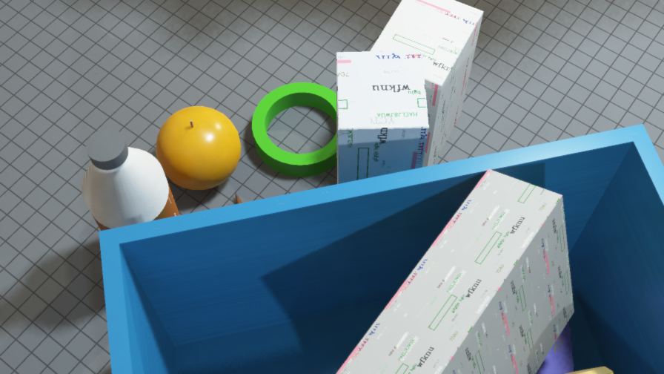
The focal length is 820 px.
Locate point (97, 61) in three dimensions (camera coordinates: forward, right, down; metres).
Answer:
(0.919, -0.262, -0.140)

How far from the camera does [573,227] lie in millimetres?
718

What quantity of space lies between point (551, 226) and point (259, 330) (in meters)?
0.31

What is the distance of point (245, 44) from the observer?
0.93 meters

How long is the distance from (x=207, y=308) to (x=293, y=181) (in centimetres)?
19.3

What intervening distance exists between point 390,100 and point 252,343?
0.884ft

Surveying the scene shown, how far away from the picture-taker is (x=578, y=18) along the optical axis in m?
0.94

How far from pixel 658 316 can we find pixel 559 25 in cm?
42.7

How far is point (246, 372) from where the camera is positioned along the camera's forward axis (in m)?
0.74

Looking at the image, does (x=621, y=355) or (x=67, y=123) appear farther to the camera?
(x=67, y=123)

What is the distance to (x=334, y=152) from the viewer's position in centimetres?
82.9

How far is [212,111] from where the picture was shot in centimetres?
80.2

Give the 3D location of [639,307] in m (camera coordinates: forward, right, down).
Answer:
(0.646, 0.241, 0.094)

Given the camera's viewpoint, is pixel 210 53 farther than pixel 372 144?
Yes

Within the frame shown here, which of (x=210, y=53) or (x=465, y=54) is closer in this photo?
(x=465, y=54)

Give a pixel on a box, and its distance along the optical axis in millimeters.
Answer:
[379,113], 626 millimeters

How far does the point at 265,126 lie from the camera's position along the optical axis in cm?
85.8

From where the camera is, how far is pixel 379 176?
0.59 m
